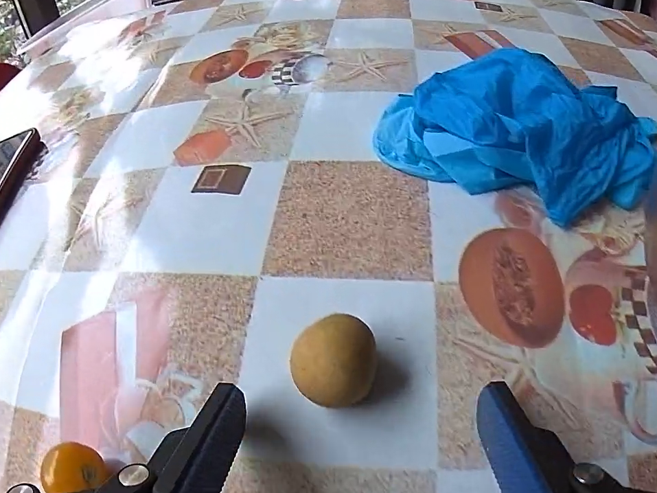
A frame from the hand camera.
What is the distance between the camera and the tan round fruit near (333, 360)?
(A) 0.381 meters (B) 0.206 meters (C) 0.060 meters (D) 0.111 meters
(D)
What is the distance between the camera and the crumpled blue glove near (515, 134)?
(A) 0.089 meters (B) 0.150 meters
(B)
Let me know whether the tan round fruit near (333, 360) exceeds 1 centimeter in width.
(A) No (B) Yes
(B)
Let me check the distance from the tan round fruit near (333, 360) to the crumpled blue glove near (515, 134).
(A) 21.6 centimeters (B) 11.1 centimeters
(B)
